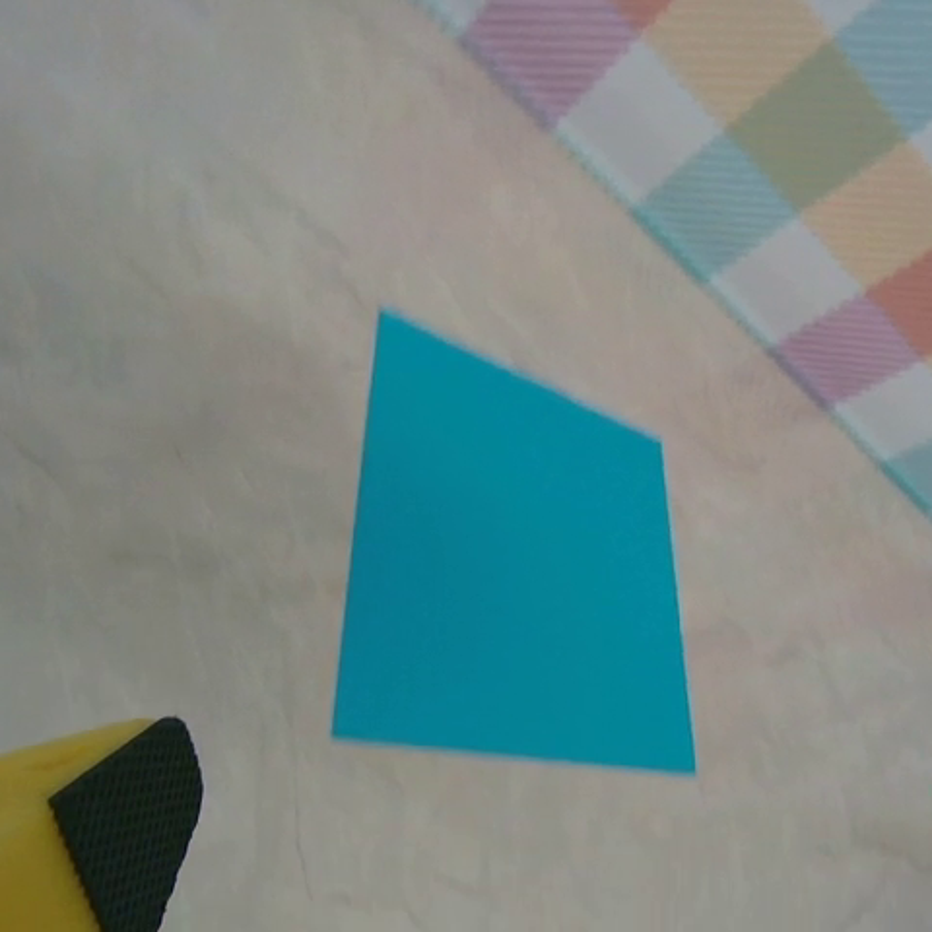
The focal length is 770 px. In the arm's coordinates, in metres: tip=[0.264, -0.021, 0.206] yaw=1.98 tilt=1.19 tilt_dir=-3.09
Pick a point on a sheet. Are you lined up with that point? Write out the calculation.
Sheet: pixel (515, 560)
Going straight down, the gripper lands at: (110, 885)
Gap right in the image ≈ 0.131 m
Gap up in the image ≈ 0.144 m
Image right, in the arm's axes = (cos(yaw), sin(yaw)) = (cos(1.98), sin(1.98)) = (-0.398, 0.917)
Image up, in the arm's axes = (-sin(yaw), cos(yaw)) = (-0.917, -0.398)
Move = gap right * image right + gap up * image up = 0.131 * (-0.398, 0.917) + 0.144 * (-0.917, -0.398) = (-0.184, 0.063) m
Goal = tip + move = (0.264, -0.021) + (-0.184, 0.063) = (0.080, 0.042) m
Length of the move = sqrt((-0.184)^2 + 0.063^2) = 0.194 m
Lined up (within 0.02 m)? 0.194 >= 0.02, so no
